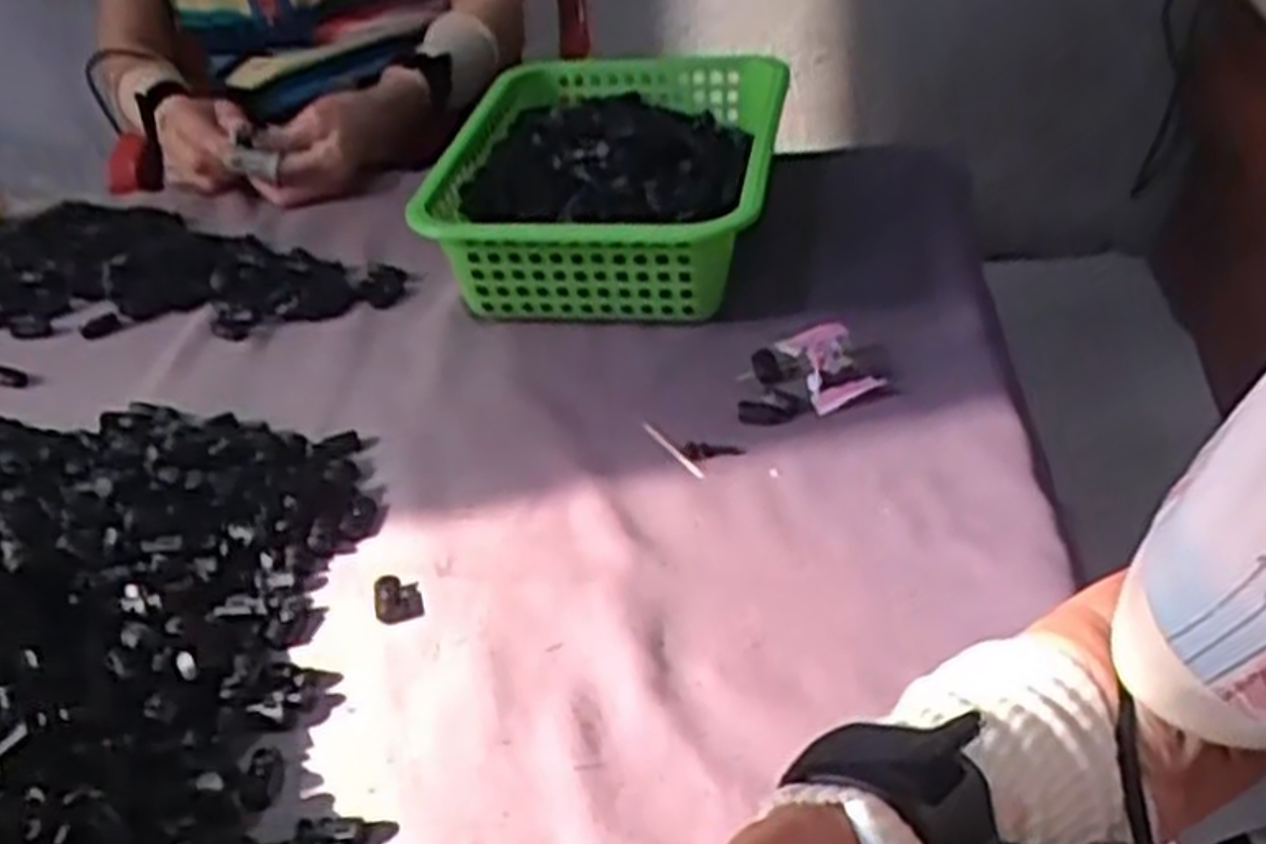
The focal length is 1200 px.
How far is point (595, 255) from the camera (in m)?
0.821
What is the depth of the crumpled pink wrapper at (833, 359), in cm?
71.4
